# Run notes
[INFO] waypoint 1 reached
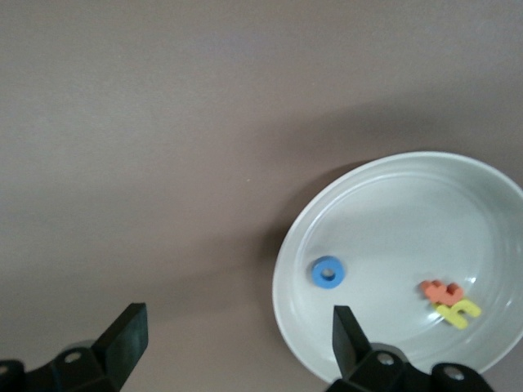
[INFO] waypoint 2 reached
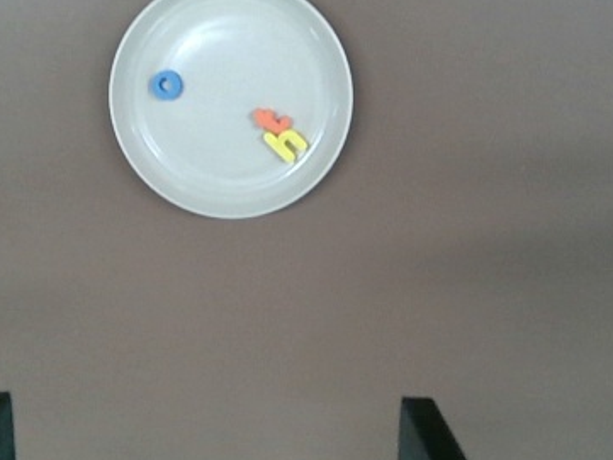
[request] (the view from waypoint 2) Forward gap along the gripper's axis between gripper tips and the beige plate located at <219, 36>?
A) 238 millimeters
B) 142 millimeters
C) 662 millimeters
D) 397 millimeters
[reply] D
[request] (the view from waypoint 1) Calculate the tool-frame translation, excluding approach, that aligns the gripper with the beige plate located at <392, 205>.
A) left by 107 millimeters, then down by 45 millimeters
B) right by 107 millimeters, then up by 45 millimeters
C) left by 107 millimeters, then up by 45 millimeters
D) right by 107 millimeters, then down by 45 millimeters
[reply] B
